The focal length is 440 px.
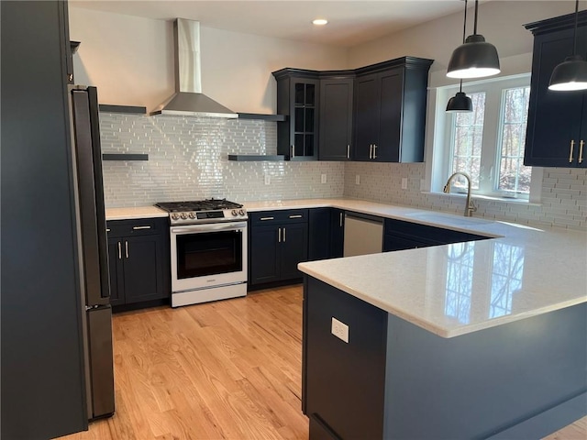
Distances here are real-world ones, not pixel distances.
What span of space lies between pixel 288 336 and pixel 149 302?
1.47 meters

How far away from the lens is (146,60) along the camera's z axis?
171 inches

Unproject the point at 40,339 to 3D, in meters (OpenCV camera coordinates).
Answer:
(-1.16, 0.55, 2.01)

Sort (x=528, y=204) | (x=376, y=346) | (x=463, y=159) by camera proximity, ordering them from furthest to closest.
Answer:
(x=463, y=159), (x=528, y=204), (x=376, y=346)

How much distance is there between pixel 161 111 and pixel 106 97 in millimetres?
649

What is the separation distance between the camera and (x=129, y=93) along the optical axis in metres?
4.31

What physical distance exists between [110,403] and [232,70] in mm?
3566

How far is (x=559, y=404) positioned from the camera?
7.57ft

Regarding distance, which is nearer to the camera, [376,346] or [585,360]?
[376,346]

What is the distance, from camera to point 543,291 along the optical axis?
1.79 metres

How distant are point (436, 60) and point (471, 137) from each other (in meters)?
0.84

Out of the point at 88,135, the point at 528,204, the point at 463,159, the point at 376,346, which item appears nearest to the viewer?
the point at 376,346

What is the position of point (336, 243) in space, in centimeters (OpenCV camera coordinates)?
(47, 26, 489)

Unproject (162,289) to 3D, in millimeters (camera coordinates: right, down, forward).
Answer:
(-1219, 646, 4098)

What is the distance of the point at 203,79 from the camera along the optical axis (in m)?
4.63

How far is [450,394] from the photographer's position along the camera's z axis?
1914 millimetres

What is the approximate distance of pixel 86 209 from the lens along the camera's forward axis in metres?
2.16

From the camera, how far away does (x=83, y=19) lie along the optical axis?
403 centimetres

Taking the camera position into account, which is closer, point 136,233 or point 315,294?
point 315,294

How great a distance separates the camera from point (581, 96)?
9.01 ft

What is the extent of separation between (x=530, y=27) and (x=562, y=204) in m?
1.32

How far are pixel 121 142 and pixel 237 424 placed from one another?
2.98 metres

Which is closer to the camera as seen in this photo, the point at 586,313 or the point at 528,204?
the point at 586,313
